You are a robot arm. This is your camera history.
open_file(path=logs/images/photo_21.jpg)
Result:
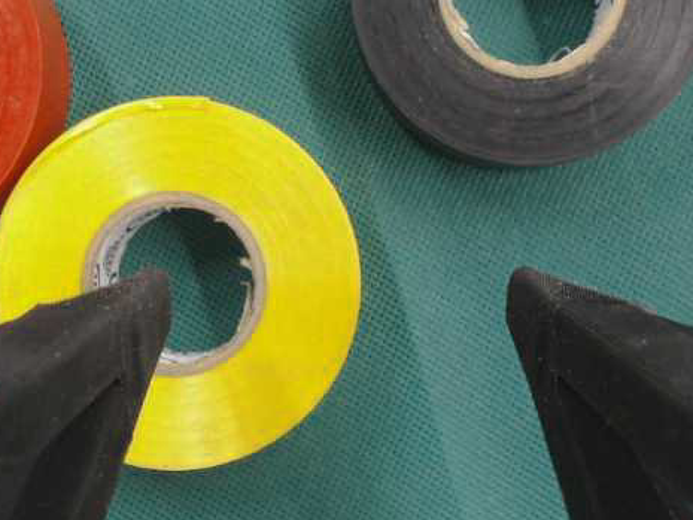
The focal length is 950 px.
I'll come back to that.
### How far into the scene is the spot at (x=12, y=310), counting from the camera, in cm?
approximately 19.0 cm

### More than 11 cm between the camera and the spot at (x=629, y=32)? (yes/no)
yes

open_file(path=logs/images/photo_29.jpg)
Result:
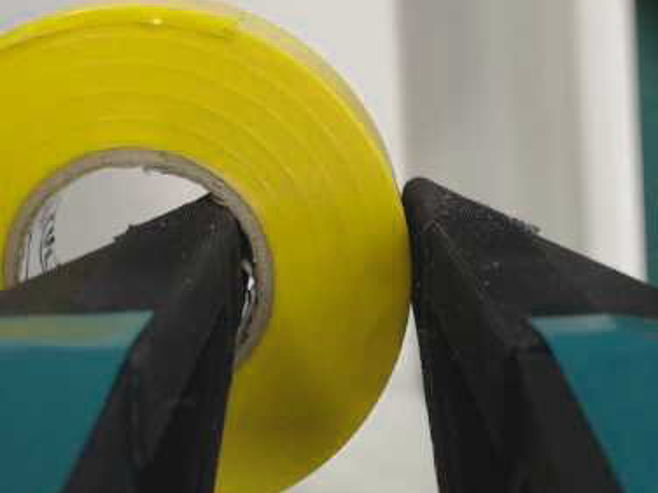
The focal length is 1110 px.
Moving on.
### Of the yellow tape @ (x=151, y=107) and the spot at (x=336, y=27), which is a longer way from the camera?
the spot at (x=336, y=27)

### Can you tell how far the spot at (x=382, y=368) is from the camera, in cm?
approximately 15.2 cm

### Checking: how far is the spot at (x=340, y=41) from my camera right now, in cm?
approximately 22.8 cm

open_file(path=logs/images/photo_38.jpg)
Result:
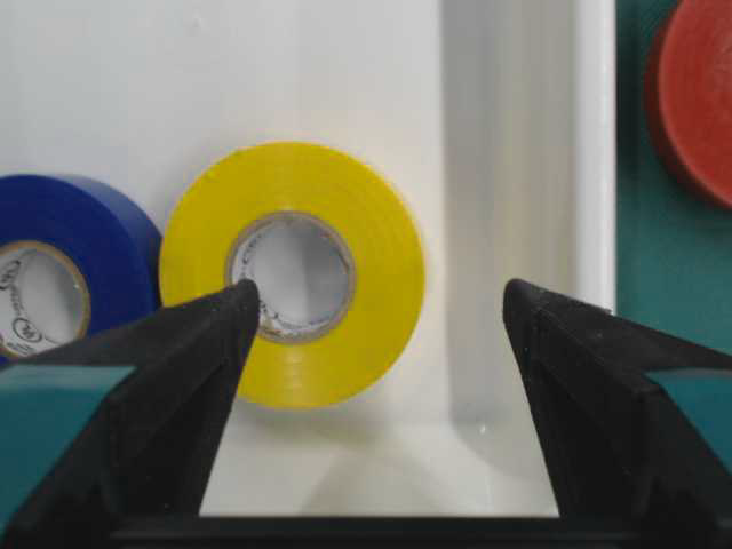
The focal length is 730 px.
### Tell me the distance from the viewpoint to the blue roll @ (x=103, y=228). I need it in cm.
approximately 21.1 cm

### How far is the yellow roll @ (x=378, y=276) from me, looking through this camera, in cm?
approximately 20.1 cm

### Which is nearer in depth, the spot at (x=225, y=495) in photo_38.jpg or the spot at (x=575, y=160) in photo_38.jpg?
the spot at (x=575, y=160) in photo_38.jpg

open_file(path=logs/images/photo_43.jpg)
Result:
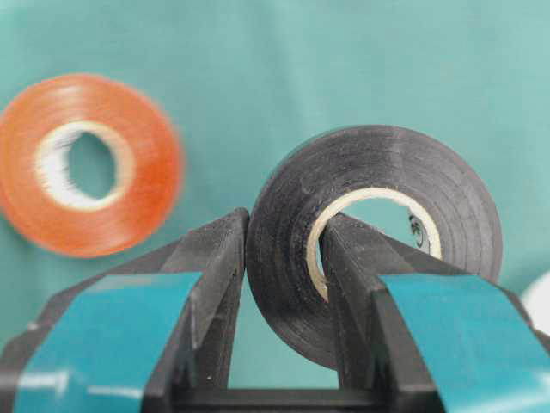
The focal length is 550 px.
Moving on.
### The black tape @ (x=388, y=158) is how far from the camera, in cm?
approximately 14.7 cm

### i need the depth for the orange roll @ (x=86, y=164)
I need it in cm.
approximately 24.3 cm

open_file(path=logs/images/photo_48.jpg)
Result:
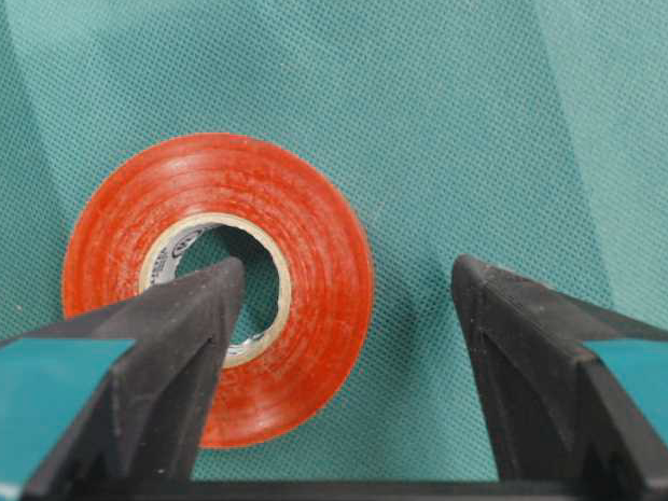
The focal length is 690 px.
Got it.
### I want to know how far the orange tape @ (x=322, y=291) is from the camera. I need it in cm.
approximately 15.3 cm

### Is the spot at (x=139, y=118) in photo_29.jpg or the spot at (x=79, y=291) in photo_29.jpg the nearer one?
the spot at (x=79, y=291) in photo_29.jpg

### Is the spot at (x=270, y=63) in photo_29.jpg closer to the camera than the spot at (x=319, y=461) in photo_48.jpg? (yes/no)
yes

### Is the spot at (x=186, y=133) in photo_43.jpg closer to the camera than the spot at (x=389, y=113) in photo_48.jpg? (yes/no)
no

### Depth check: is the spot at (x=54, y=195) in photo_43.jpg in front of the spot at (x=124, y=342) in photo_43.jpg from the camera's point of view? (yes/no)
no

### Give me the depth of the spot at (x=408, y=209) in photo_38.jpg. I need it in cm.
approximately 20.4 cm

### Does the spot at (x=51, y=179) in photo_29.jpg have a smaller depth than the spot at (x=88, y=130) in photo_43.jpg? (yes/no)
yes

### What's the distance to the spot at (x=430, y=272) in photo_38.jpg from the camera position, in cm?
approximately 21.8 cm

